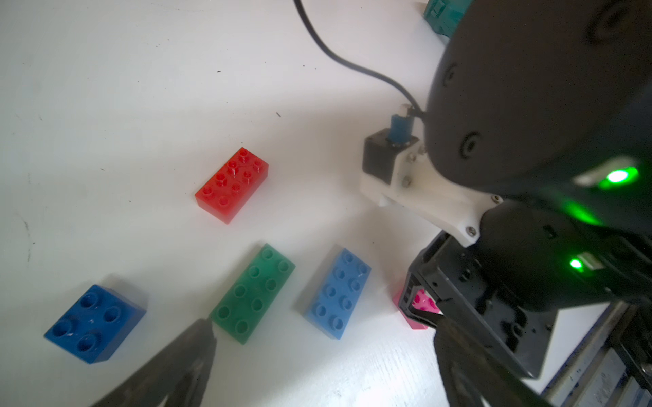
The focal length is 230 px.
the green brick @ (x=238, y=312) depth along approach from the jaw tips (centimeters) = 4.9
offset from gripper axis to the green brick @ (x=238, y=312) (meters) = 0.061 to the left and 0.051 down
